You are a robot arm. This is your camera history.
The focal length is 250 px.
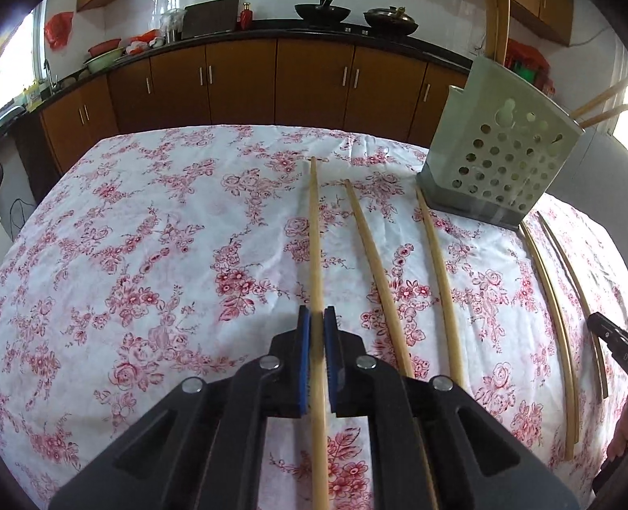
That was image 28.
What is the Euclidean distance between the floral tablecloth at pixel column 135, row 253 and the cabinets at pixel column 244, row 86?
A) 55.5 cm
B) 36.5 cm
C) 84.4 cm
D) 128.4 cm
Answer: D
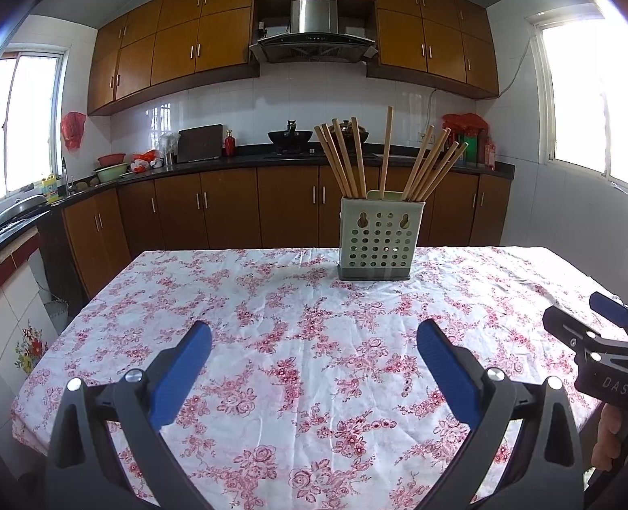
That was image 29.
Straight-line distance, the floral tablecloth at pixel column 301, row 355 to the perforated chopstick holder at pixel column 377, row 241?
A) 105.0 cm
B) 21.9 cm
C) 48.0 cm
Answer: B
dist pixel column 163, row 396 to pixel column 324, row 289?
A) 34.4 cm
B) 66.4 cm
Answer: A
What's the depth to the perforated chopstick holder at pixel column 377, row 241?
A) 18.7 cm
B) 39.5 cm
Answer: B
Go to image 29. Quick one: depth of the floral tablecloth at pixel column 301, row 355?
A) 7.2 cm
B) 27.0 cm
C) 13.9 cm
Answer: B
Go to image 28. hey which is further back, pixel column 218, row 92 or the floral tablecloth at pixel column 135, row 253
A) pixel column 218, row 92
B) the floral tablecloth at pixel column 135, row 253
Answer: A
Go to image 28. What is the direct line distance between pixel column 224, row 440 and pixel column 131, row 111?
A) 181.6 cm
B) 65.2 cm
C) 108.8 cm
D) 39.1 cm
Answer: A
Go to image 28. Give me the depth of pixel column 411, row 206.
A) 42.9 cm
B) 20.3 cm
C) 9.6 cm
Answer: B
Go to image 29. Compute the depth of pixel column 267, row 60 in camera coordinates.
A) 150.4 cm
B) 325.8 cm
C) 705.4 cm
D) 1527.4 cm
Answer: A
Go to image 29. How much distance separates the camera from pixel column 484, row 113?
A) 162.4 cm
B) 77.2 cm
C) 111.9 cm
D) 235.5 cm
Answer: A
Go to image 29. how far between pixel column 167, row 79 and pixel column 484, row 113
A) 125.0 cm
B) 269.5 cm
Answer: B
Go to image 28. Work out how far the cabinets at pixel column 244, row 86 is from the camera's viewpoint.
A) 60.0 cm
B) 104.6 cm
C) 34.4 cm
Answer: B
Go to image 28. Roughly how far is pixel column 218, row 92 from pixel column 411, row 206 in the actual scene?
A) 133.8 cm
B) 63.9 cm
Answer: A
